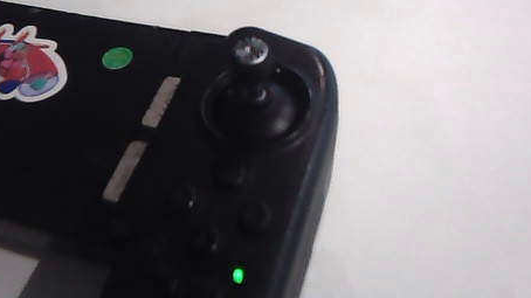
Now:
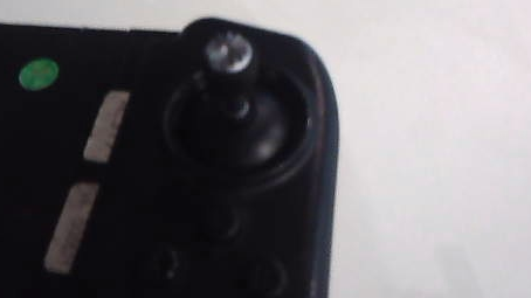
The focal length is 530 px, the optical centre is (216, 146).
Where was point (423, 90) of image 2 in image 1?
hidden
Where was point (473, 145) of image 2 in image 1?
[361, 92]
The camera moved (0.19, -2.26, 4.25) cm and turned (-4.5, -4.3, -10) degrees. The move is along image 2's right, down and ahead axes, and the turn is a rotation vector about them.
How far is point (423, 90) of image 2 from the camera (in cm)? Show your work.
Match in image 1: hidden, so can't triangulate
Depth ≈ 14.9 cm
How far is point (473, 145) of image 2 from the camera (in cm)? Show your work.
Match in image 1: (361, 92)
Lens distortion: small
Without the rotation = (361, 92) rotated by (4.5, 4.3, 10) degrees = (417, 78)
Parallax in y = 78 − 145 = -67 px
Pixels from centre = 78 − 146 = -68 px
Depth = (focal length × move down − pixels from centre × move ahead) / parallax = (530 × (-2.26) − (-68) × 4.25) / (-67) = (-1197.8 − (-289)) / (-67) = -908.8 / (-67) = 13.6 cm
